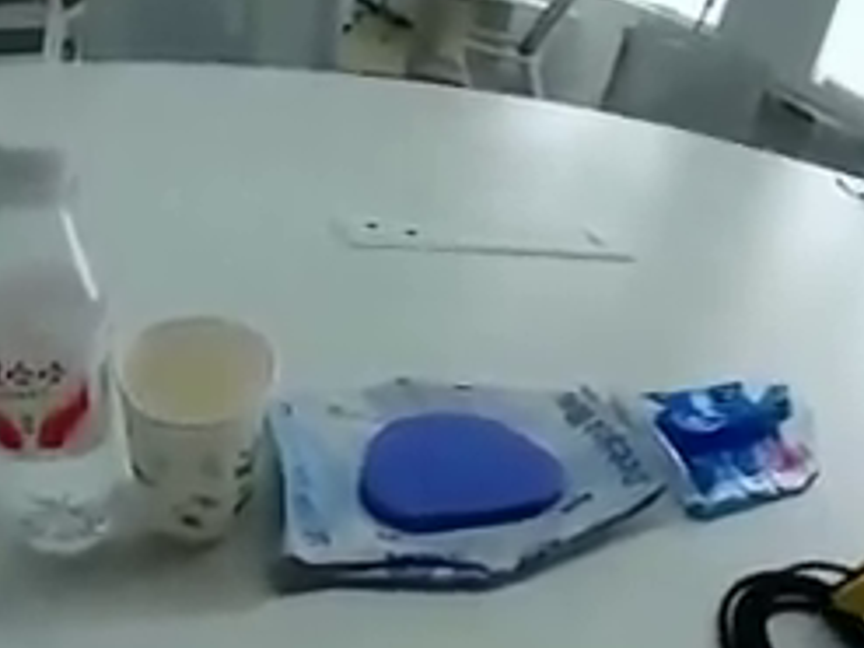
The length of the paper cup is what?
around 9.6 cm
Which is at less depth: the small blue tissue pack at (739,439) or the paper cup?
the paper cup
